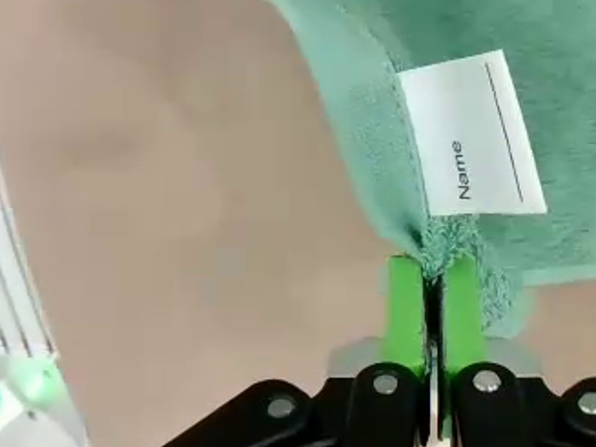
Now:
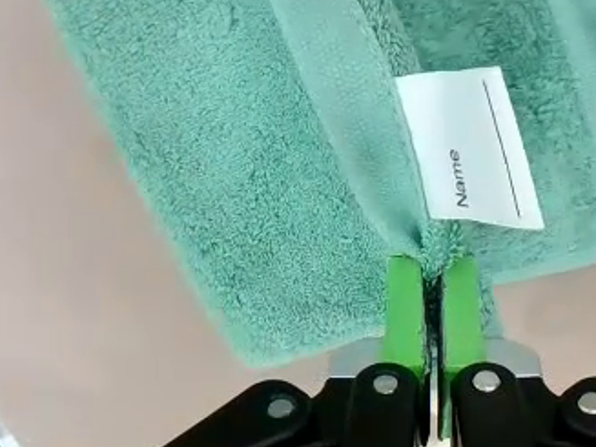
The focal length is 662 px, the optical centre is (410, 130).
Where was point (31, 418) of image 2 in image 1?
[117, 361]
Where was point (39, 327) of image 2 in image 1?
[200, 254]
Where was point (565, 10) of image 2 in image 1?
out of view
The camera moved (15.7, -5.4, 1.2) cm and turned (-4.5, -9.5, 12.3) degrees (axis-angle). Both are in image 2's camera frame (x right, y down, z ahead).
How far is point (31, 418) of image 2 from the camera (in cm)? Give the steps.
In image 1: (117, 361)
Lens distortion: too large to triangulate
Estimated depth ≈ 33.3 cm
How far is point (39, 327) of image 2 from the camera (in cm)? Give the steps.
In image 1: (200, 254)
Lens distortion: too large to triangulate
Estimated depth ≈ 29.6 cm
